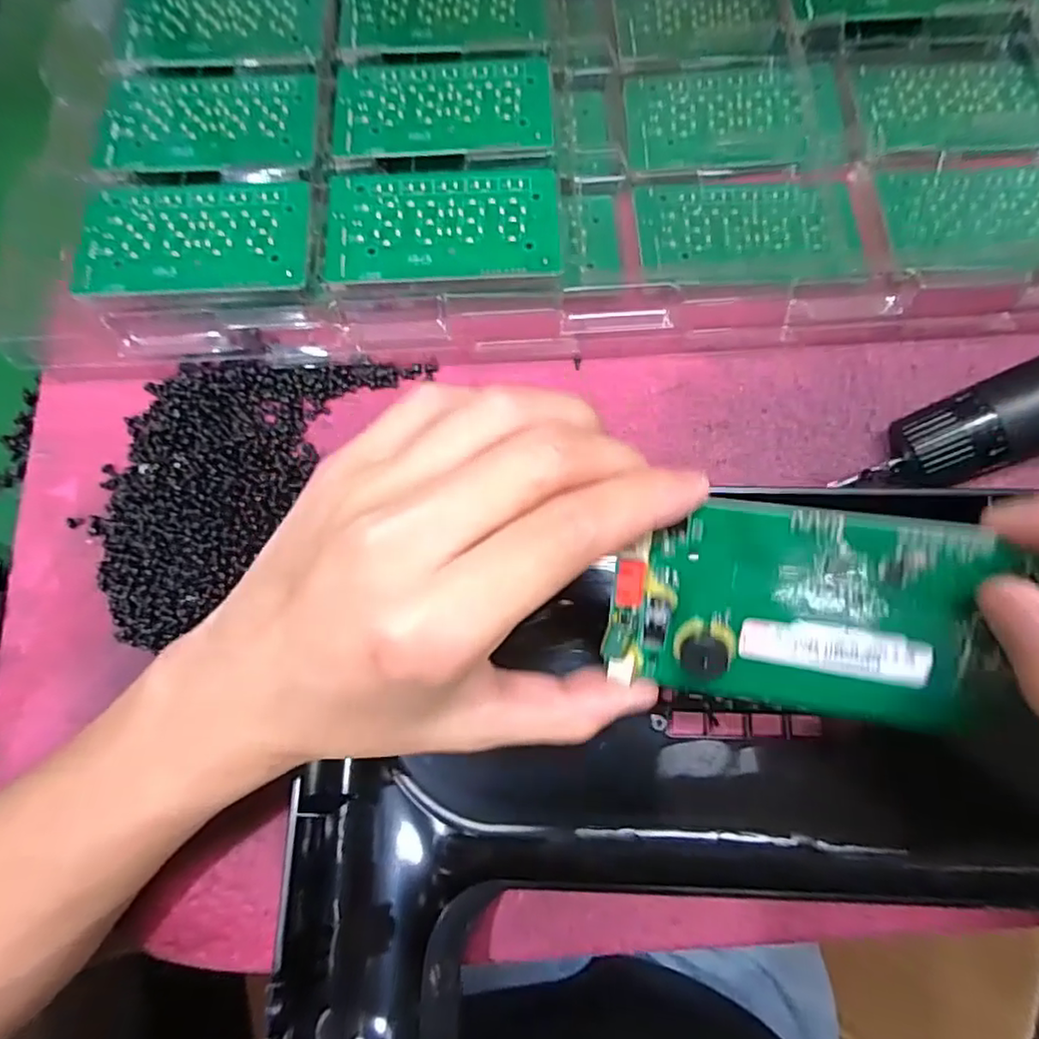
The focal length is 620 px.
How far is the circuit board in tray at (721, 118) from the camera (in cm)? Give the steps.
Edge pixels: (626, 122), (840, 112)
True span ≈ 10.9 cm
Apparent span = √((840 - 626)² + (122 - 112)²) = 214 px
Distance = focal length × true span / apparent span = 620 × 10.9 / 214 = 31.6 cm
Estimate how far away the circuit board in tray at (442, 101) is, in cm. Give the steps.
Edge pixels: (333, 112), (552, 103)
True span ≈ 10.7 cm
Apparent span = √((552 - 333)² + (112 - 103)²) = 219 px
Distance = focal length × true span / apparent span = 620 × 10.7 / 219 = 30.3 cm
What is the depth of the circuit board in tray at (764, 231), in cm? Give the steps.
Edge pixels: (638, 231), (857, 232)
True span ≈ 10.5 cm
Apparent span = √((857 - 638)² + (232 - 231)²) = 219 px
Distance = focal length × true span / apparent span = 620 × 10.5 / 219 = 29.7 cm
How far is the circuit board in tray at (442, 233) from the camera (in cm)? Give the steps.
Edge pixels: (326, 230), (559, 220)
True span ≈ 10.8 cm
Apparent span = √((559 - 326)² + (230 - 220)²) = 233 px
Distance = focal length × true span / apparent span = 620 × 10.8 / 233 = 28.7 cm
